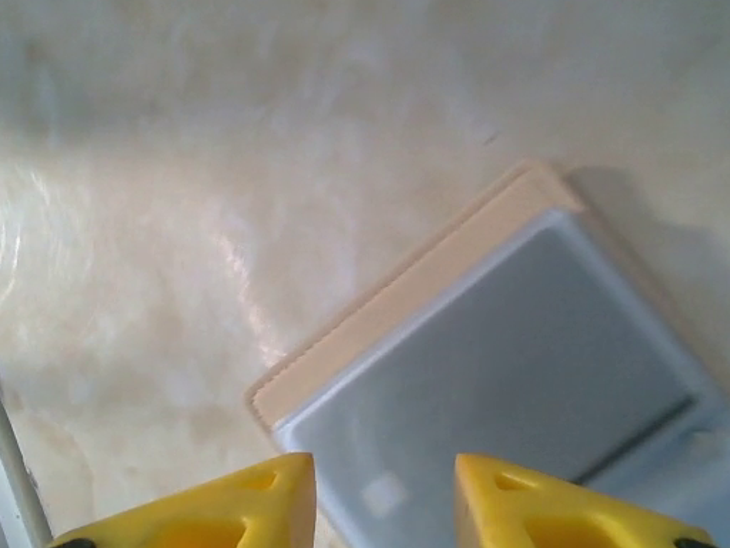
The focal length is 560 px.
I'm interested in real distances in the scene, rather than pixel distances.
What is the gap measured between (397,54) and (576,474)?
121mm

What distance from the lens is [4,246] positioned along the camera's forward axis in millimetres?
190

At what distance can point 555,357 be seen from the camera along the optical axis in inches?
5.25

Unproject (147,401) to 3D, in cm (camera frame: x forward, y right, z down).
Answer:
(17.3, -6.6, 3.9)

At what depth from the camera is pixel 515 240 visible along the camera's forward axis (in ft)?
0.470

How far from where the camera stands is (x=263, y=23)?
172mm

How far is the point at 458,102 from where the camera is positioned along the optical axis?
0.155 m

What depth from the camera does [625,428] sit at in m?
0.129

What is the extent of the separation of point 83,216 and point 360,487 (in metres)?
0.122

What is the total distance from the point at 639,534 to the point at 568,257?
0.262 feet

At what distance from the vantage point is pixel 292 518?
0.242 ft

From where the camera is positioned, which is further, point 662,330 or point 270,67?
point 270,67

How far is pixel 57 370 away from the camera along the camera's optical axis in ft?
0.595

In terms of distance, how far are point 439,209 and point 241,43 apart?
0.267 feet

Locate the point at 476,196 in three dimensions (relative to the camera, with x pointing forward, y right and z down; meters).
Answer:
(0.152, 0.031, -0.021)

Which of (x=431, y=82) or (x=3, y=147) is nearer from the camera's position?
(x=431, y=82)

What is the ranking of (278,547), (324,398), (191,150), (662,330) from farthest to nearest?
(191,150) → (324,398) → (662,330) → (278,547)

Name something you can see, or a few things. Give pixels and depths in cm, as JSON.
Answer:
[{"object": "table", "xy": [140, 136], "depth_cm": 18.0}, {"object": "card holder", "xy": [496, 378], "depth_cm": 13.6}]
